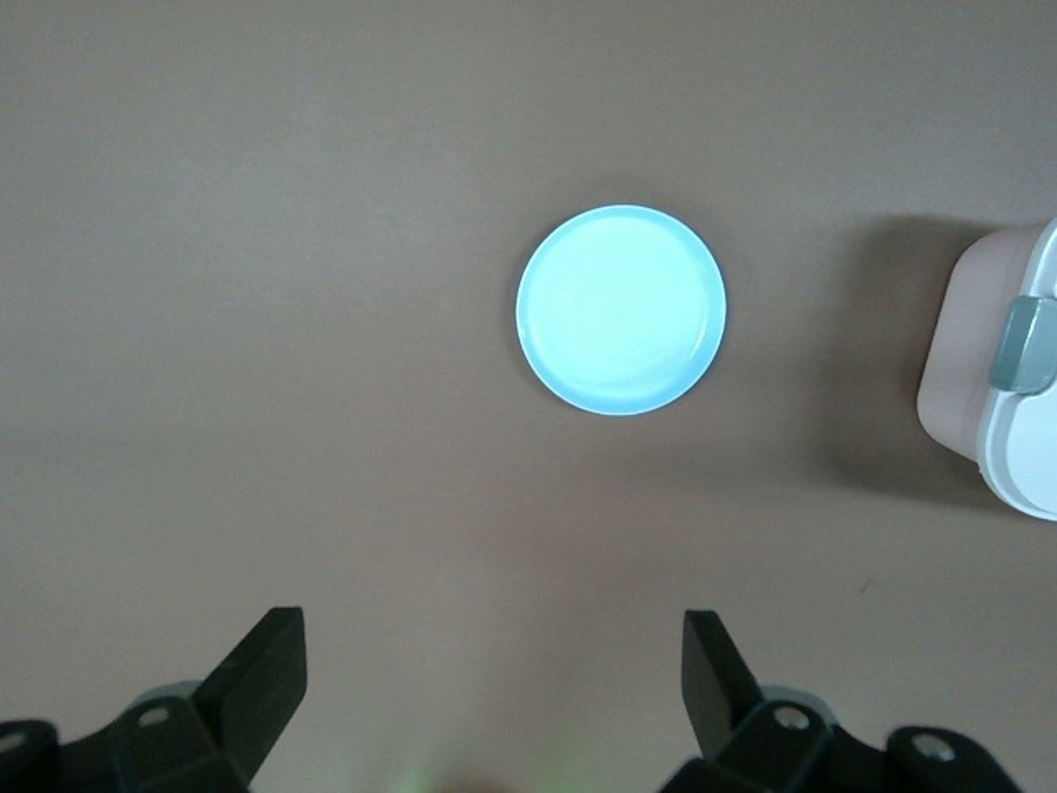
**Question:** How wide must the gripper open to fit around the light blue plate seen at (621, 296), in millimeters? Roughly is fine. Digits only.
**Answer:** 186

